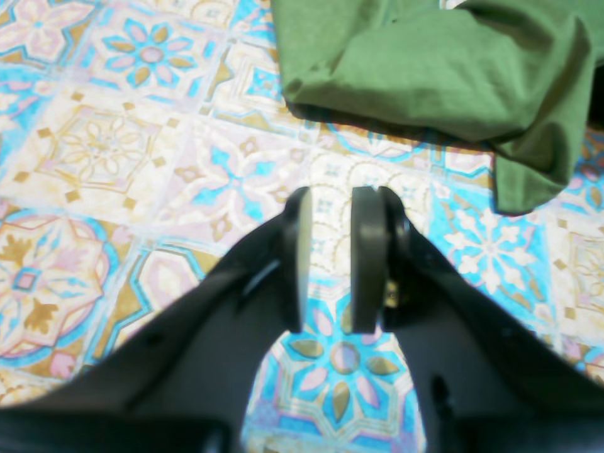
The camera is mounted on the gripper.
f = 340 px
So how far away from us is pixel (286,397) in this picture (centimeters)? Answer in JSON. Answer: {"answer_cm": 18.5}
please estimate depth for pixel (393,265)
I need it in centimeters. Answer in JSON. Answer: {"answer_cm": 8.7}
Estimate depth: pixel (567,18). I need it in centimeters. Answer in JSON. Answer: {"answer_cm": 22.0}
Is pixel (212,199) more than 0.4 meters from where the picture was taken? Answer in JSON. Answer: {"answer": false}
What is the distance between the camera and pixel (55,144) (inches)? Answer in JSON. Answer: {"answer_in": 9.7}
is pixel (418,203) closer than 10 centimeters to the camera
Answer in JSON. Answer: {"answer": false}
